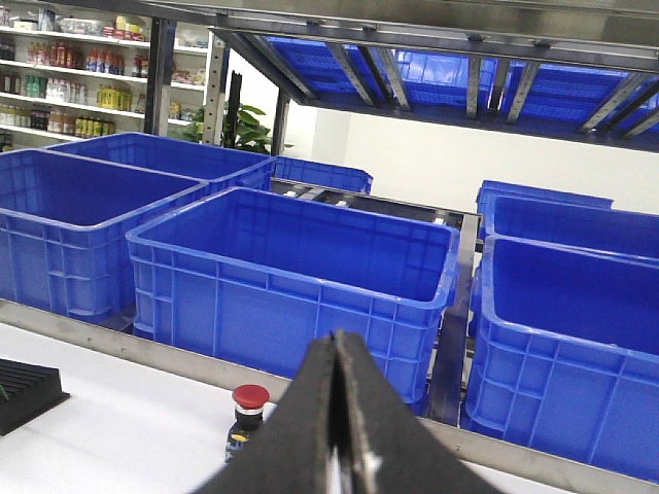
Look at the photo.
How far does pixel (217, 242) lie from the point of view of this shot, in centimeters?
91.9 cm
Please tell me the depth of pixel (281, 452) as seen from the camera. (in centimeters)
7.1 cm
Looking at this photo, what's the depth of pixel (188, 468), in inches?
20.6 in
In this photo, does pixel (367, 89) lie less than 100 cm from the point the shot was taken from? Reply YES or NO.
NO
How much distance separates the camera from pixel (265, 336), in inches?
26.0 in
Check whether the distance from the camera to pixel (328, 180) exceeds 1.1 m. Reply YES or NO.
YES
